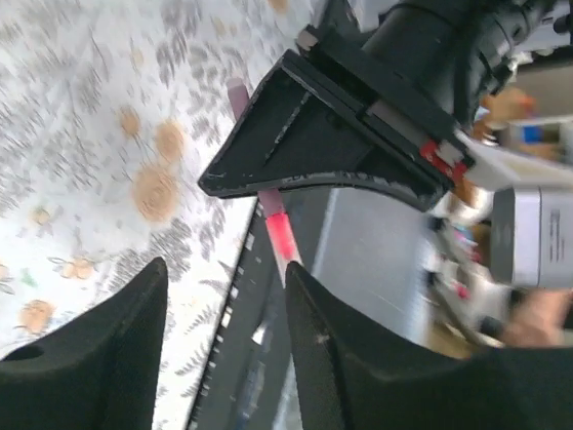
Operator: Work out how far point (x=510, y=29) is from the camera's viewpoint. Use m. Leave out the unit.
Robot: 0.208
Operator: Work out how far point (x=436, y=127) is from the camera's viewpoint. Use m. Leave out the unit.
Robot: 0.191
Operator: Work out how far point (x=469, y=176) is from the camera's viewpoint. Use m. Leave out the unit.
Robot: 0.198
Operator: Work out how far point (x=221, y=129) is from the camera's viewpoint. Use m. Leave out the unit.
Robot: 0.378
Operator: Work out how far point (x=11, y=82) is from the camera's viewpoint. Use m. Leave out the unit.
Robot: 0.230
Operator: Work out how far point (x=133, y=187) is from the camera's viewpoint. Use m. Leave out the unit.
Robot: 0.300
